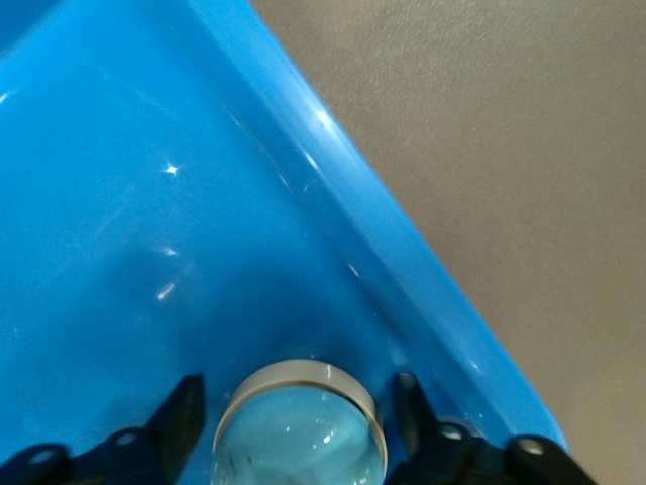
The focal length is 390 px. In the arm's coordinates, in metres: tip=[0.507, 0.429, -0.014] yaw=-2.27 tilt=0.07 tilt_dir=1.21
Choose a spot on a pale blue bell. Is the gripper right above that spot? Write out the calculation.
Pale blue bell: pixel (301, 433)
Where the gripper would land: (299, 386)
Gap right in the picture ≈ 0.006 m
Gap up in the picture ≈ 0.007 m (as if seen from straight overhead; perspective puts the point's pixel below the landing spot)
Picture right, in the arm's axes = (cos(yaw), sin(yaw)) = (cos(-2.27), sin(-2.27)) = (-0.644, -0.765)
Picture up, in the arm's axes = (-sin(yaw), cos(yaw)) = (0.765, -0.644)
Move = gap right * picture right + gap up * picture up = 0.006 * (-0.644, -0.765) + 0.007 * (0.765, -0.644) = (0.001, -0.009) m
Goal = tip + move = (0.507, 0.429) + (0.001, -0.009) = (0.508, 0.420) m
Length of the move = sqrt(0.001^2 + (-0.009)^2) = 0.009 m
Lined up (within 0.02 m)? 0.009 < 0.02, so yes
